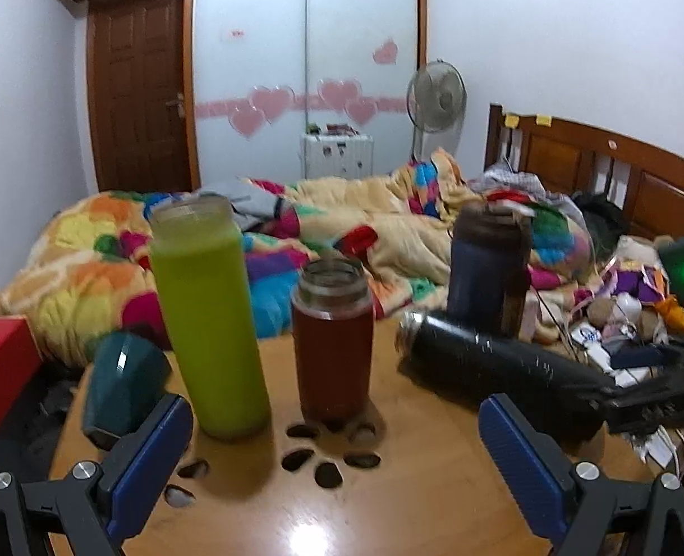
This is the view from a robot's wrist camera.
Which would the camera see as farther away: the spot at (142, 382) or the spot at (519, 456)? the spot at (142, 382)
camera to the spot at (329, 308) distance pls approximately 22.3 cm
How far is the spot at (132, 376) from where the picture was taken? approximately 22.6 cm
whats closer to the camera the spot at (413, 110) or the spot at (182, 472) the spot at (182, 472)
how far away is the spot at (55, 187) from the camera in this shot approximately 161.9 cm
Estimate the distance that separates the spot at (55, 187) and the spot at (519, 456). approximately 254.9 cm
